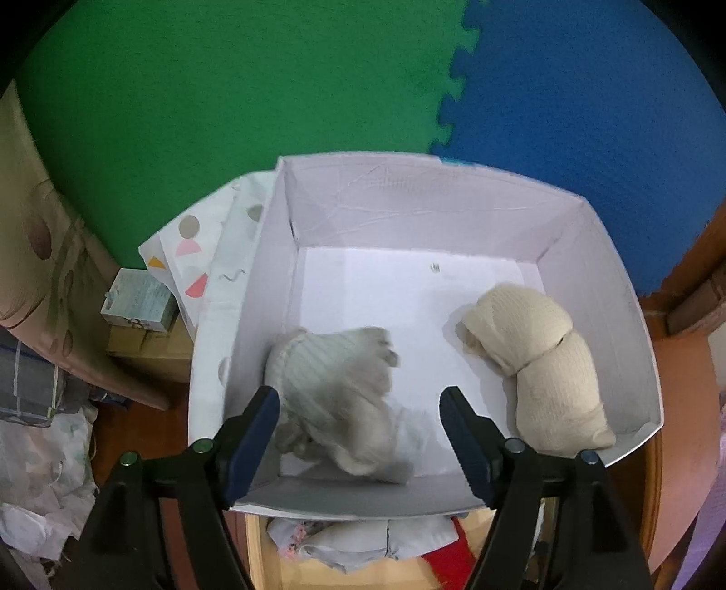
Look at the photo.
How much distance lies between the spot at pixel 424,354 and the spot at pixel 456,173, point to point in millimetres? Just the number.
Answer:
159
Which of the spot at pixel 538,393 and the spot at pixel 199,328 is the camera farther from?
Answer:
spot at pixel 199,328
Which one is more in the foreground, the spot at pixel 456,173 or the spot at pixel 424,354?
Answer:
spot at pixel 456,173
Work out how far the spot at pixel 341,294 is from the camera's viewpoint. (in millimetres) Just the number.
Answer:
259
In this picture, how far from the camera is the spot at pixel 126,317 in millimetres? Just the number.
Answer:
421
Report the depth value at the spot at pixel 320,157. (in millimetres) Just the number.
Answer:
186
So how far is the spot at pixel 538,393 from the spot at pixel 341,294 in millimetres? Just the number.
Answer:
190
